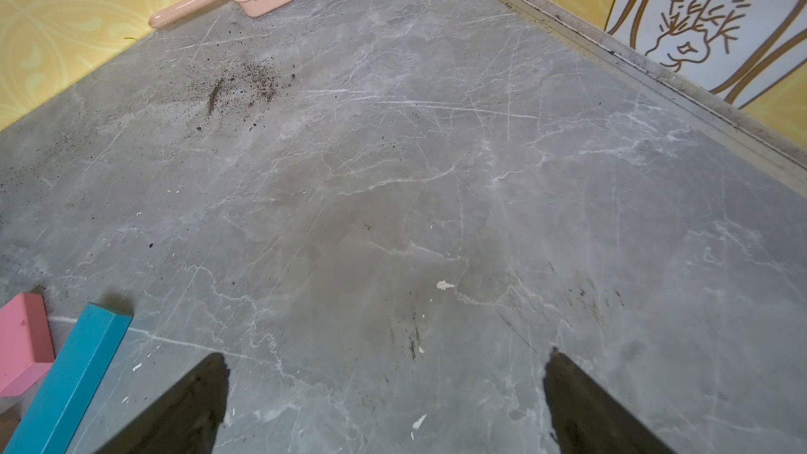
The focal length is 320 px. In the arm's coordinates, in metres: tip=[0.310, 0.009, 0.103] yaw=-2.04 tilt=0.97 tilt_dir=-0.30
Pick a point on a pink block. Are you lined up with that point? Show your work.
Pink block: pixel (19, 331)
Spot straight below the gripper: (421, 372)
Offset right in the picture ≈ -0.287 m
Offset up in the picture ≈ 0.020 m
Picture right, in the arm's axes = (cos(yaw), sin(yaw)) = (cos(-2.04), sin(-2.04)) = (-0.452, -0.892)
Picture up, in the arm's axes = (-sin(yaw), cos(yaw)) = (0.892, -0.452)
Move = offset right × picture right + offset up × picture up = -0.287 × (-0.452, -0.892) + 0.020 × (0.892, -0.452) = (0.148, 0.247) m
Target = tip + move = (0.310, 0.009) + (0.148, 0.247) = (0.458, 0.256) m
Distance to move = √(0.148² + 0.247²) = 0.288 m
Lined up (within 0.02 m)? 0.288 ≥ 0.02, so no
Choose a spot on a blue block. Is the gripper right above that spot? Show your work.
Blue block: pixel (36, 447)
Spot straight below the gripper: (421, 372)
Offset right in the picture ≈ -0.233 m
Offset up in the picture ≈ -0.041 m
Picture right, in the arm's axes = (cos(yaw), sin(yaw)) = (cos(-2.04), sin(-2.04)) = (-0.452, -0.892)
Picture up, in the arm's axes = (-sin(yaw), cos(yaw)) = (0.892, -0.452)
Move = offset right × picture right + offset up × picture up = -0.233 × (-0.452, -0.892) + (-0.041) × (0.892, -0.452) = (0.069, 0.226) m
Target = tip + move = (0.310, 0.009) + (0.069, 0.226) = (0.379, 0.235) m
Distance to move = √(0.069² + 0.226²) = 0.236 m
Lined up (within 0.02 m)? 0.236 ≥ 0.02, so no
